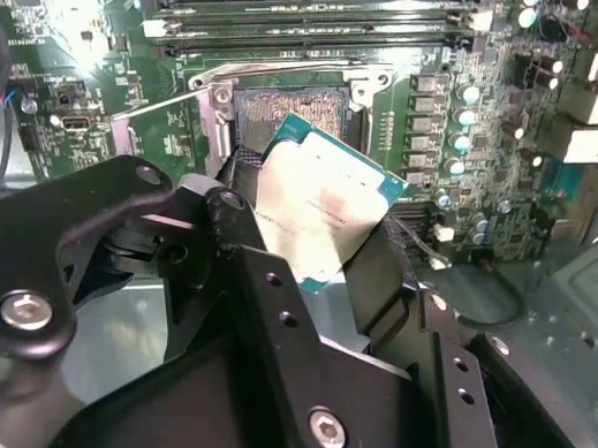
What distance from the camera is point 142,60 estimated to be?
223mm

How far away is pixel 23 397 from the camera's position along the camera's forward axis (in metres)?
0.060

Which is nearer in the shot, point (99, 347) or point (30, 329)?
point (30, 329)

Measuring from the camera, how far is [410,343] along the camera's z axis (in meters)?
0.110

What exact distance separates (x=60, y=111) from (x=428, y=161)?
0.655 feet

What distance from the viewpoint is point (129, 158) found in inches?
4.25

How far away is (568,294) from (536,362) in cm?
3.9

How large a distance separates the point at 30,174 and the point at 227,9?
5.98 inches

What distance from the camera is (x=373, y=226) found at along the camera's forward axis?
0.503ft

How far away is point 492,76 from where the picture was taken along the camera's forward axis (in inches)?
9.52

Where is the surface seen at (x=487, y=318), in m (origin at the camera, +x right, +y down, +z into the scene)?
(0.105, 0.053, 0.257)

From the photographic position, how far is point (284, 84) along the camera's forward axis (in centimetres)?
23.3

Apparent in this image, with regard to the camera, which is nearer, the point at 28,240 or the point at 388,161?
the point at 28,240

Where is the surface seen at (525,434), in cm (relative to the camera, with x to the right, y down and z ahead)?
(4.9, 4.6, 9.9)

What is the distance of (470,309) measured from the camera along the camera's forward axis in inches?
10.44

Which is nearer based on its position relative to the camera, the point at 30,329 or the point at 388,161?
the point at 30,329

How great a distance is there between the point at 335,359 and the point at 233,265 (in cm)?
2.7

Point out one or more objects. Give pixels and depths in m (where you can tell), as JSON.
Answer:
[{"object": "cpu", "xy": [317, 218], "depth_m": 0.151}, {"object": "socket", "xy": [294, 114]}]
